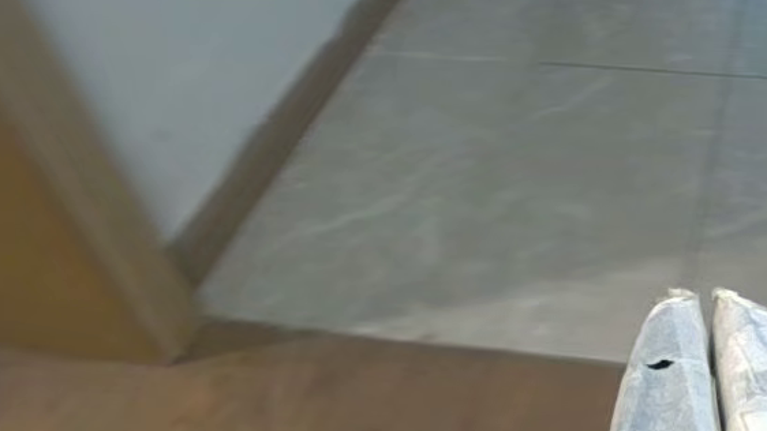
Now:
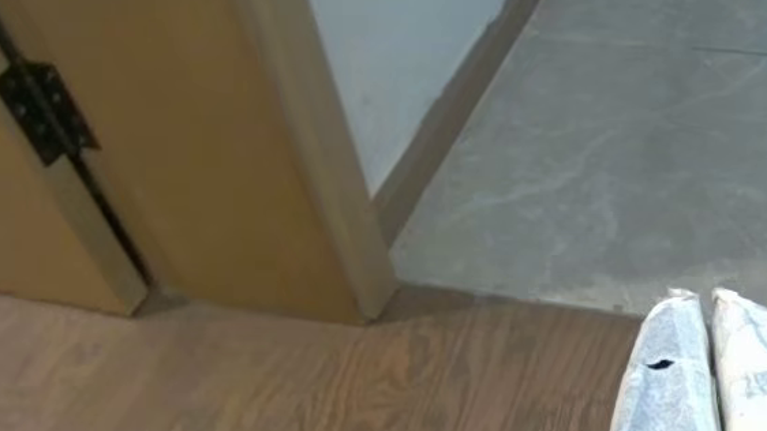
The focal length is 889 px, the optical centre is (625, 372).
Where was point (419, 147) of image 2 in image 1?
[238, 176]
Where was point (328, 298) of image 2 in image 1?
[124, 338]
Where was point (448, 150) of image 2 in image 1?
[277, 177]
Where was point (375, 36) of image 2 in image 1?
[167, 66]
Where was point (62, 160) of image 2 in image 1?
out of view
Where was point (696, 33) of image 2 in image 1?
[543, 47]
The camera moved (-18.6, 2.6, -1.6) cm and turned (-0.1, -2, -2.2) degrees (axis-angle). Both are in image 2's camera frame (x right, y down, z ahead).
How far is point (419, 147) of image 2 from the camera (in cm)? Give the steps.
Match in image 1: (238, 176)
Lens distortion: small
Without the rotation = (238, 176) rotated by (0.1, 2, 2.2) degrees = (282, 163)
Shift in x = 282 - 419 = -137 px
Pixels from centre = 282 - 625 = -343 px
Depth = (focal length × move right - pixels from centre × move ahead) / shift = (889 × (-18.6) - (-343) × (-1.6)) / (-137) = (-16535.4 - 548.8) / (-137) = -17084.2 / (-137) = 124.7 cm
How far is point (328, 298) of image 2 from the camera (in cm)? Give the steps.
Match in image 1: (124, 338)
Lens distortion: small
Without the rotation = (124, 338) rotated by (0.1, 2, 2.2) degrees = (166, 319)
Shift in x = 166 - 328 = -162 px
Pixels from centre = 166 - 625 = -459 px
Depth = (focal length × move right - pixels from centre × move ahead) / shift = (889 × (-18.6) - (-459) × (-1.6)) / (-162) = (-16535.4 - 734.4) / (-162) = -17269.8 / (-162) = 106.6 cm
